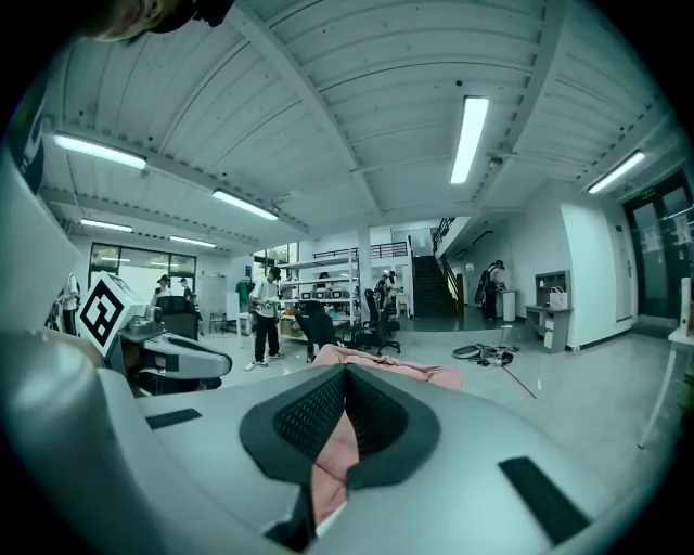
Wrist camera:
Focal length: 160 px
The spot at (477,372) sits 5 ft from the camera.
The spot at (236,242) sits 12 ft from the camera.
The spot at (362,183) sits 7 ft from the camera.
